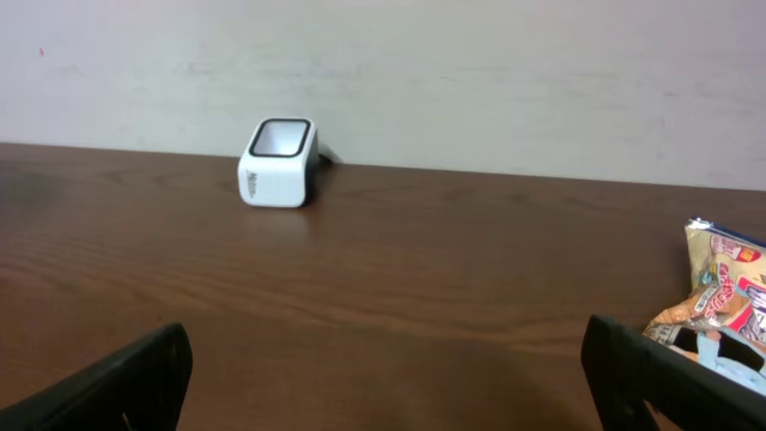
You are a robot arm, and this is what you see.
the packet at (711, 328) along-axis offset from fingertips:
14.5 cm
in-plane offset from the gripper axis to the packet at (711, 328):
right: 23.5 cm, down: 11.7 cm
